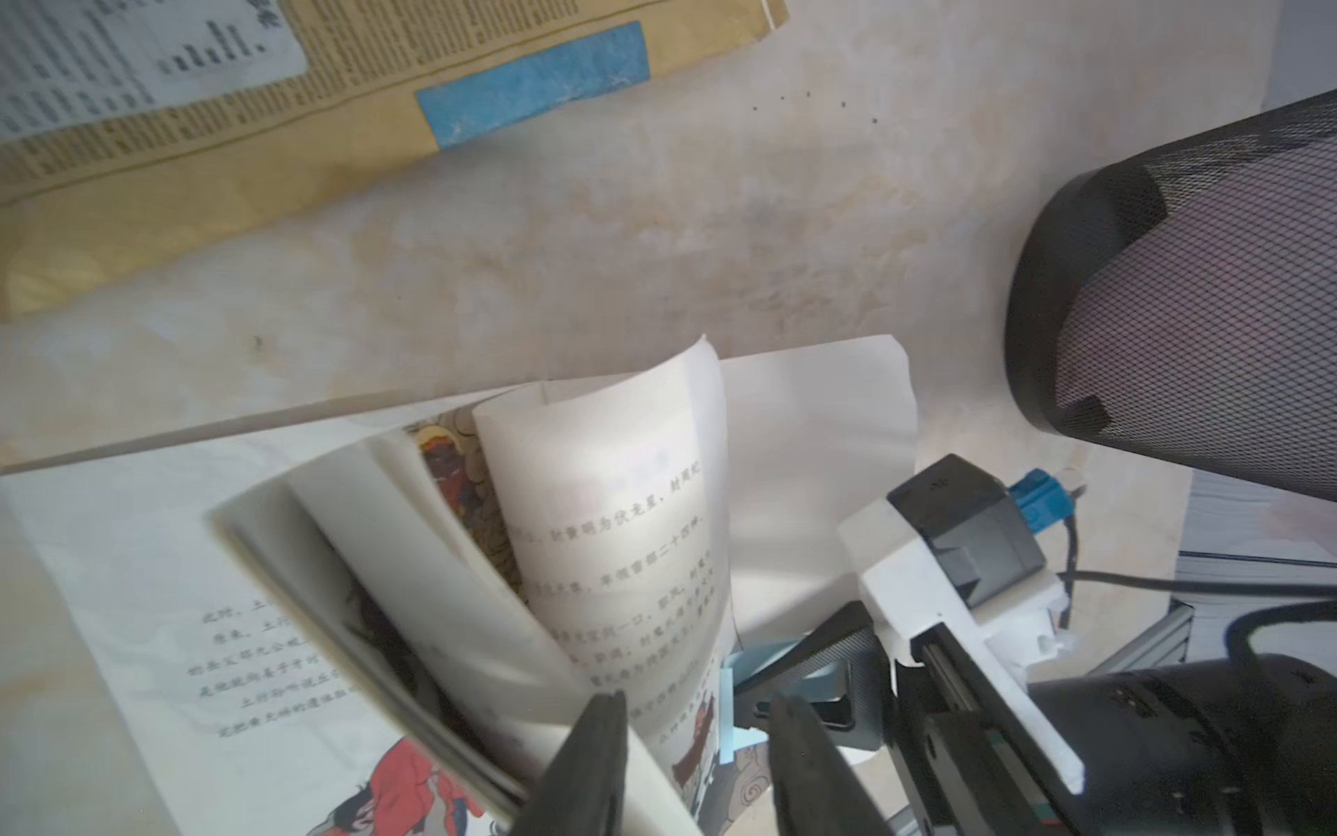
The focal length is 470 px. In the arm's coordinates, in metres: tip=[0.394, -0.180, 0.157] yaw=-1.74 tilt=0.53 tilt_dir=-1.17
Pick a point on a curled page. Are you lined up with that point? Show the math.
Curled page: at (616, 522)
Going straight down, the gripper lands at: (597, 571)
Offset right in the picture ~ 0.007 m
Offset up in the picture ~ 0.015 m
Picture right, in the arm's axes = (cos(yaw), sin(yaw)) = (cos(-1.74), sin(-1.74)) = (-0.168, -0.986)
Picture up, in the arm's axes = (-sin(yaw), cos(yaw)) = (0.986, -0.168)
Move = offset right * picture right + offset up * picture up = 0.007 * (-0.168, -0.986) + 0.015 * (0.986, -0.168) = (0.014, -0.009) m
New position = tip + move = (0.394, -0.180) + (0.014, -0.009) = (0.408, -0.189) m
Distance to move = sqrt(0.014**2 + (-0.009)**2) = 0.017 m
Lined up (within 0.02 m)? 0.017 < 0.02, so yes
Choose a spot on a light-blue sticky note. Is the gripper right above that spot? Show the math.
Light-blue sticky note: at (754, 660)
Going straight down, the gripper lands at: (597, 571)
Offset right in the picture ~ 0.080 m
Offset up in the picture ~ -0.072 m
Picture right, in the arm's axes = (cos(yaw), sin(yaw)) = (cos(-1.74), sin(-1.74)) = (-0.168, -0.986)
Picture up, in the arm's axes = (-sin(yaw), cos(yaw)) = (0.986, -0.168)
Move = offset right * picture right + offset up * picture up = 0.080 * (-0.168, -0.986) + (-0.072) * (0.986, -0.168) = (-0.084, -0.067) m
New position = tip + move = (0.394, -0.180) + (-0.084, -0.067) = (0.310, -0.247) m
Distance to move = sqrt((-0.084)**2 + (-0.067)**2) = 0.107 m
Lined up (within 0.02 m)? 0.107 >= 0.02, so no
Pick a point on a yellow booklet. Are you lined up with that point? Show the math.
Yellow booklet: at (219, 182)
Going straight down, the gripper lands at: (597, 571)
Offset right in the picture ~ -0.094 m
Offset up in the picture ~ 0.112 m
Picture right, in the arm's axes = (cos(yaw), sin(yaw)) = (cos(-1.74), sin(-1.74)) = (-0.168, -0.986)
Picture up, in the arm's axes = (-sin(yaw), cos(yaw)) = (0.986, -0.168)
Move = offset right * picture right + offset up * picture up = -0.094 * (-0.168, -0.986) + 0.112 * (0.986, -0.168) = (0.126, 0.074) m
New position = tip + move = (0.394, -0.180) + (0.126, 0.074) = (0.520, -0.106) m
Distance to move = sqrt(0.126**2 + 0.074**2) = 0.146 m
Lined up (within 0.02 m)? 0.146 >= 0.02, so no
